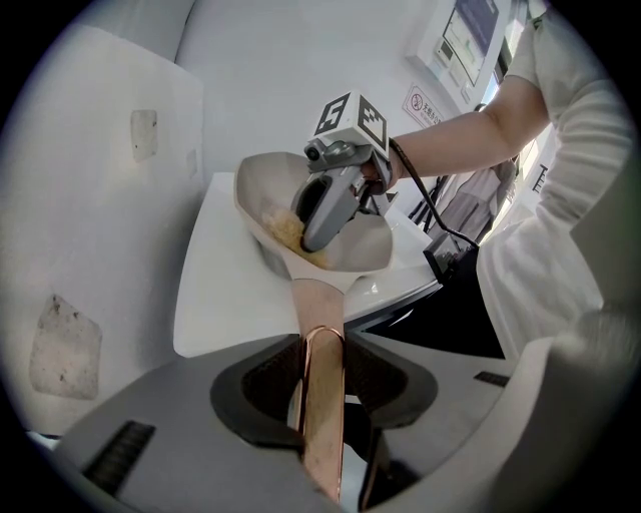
- Camera-to-scrubber near <284, 231> range, in cm? Roughly is fine. Digits only.
= 14
- How much distance separates the camera from the surface at <215, 175>, in cm? Roughly is fine. Digits only.
= 30
- Need depth of the surface at <230, 191> from the camera. In cm, please. Roughly is fine. Digits only.
= 27
- The surface at <399, 160> or the surface at <338, 387>, farther from camera?
= surface at <399, 160>
- Quick check: how far is the surface at <215, 175> from the scrubber near <284, 231>, in cm? Roughly is fine. Digits only.
= 33
- What is the distance between the camera and the surface at <384, 303>, in cm? Roughly is fine. Digits only.
= 22
- how much deeper in the frame is the surface at <302, 123> than the surface at <361, 343>
In cm, please. Roughly is fine. Digits only.
= 26
- Using depth, how far is the surface at <338, 387> from the surface at <361, 343>, in cm? Roughly is fine. Digits only.
= 4
